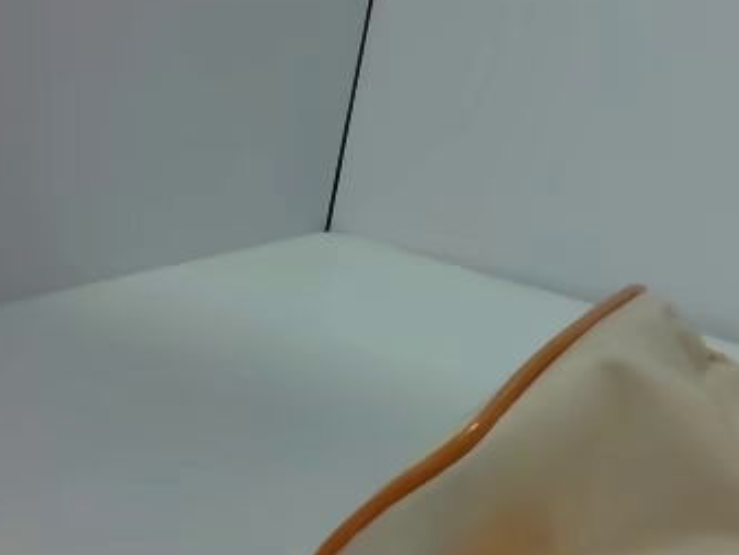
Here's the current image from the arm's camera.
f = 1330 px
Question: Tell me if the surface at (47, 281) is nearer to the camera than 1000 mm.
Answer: Yes

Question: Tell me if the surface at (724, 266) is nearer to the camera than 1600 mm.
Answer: Yes

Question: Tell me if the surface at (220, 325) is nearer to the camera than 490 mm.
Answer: No

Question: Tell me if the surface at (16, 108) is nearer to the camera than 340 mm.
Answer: No

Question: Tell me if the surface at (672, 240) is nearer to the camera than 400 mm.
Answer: No

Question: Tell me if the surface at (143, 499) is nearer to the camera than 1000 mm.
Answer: Yes

